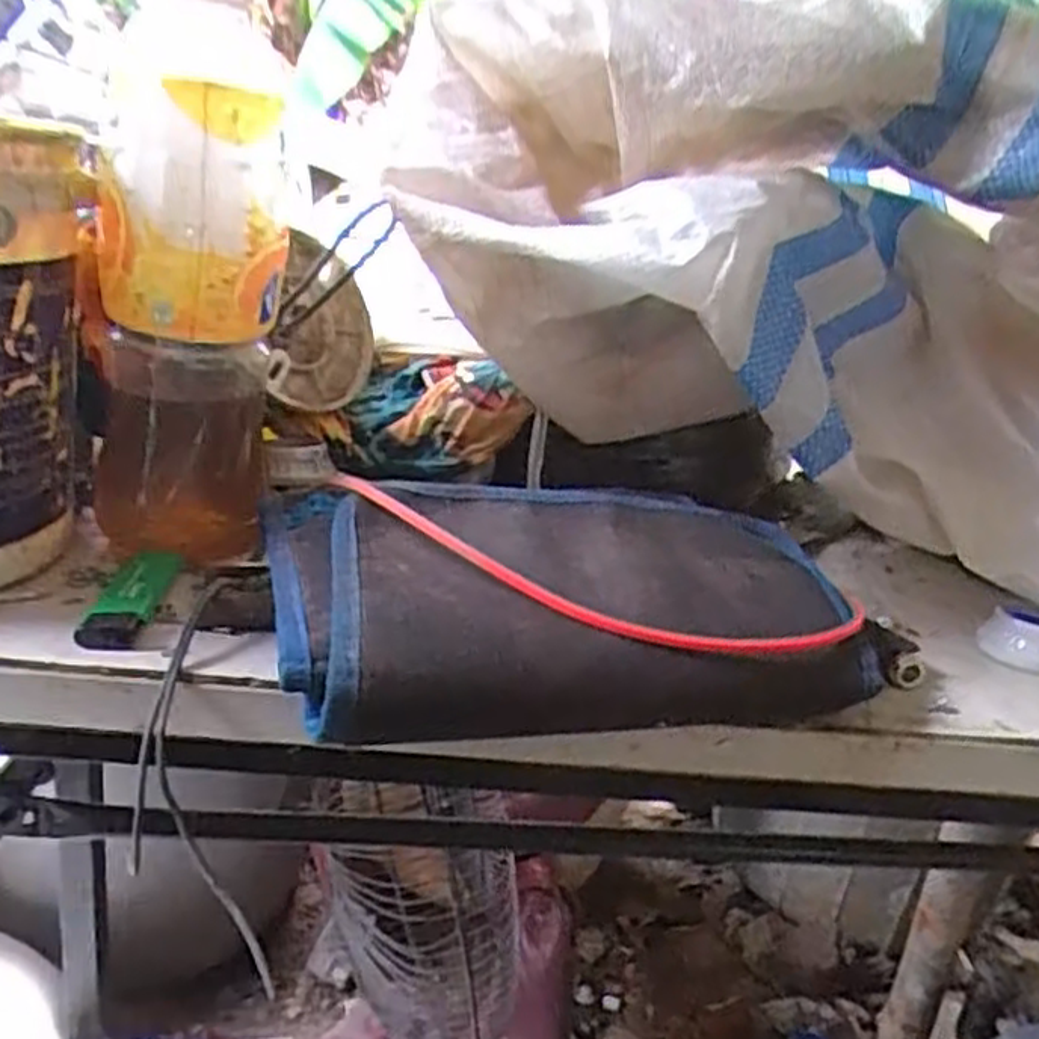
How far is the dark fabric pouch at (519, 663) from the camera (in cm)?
39.6
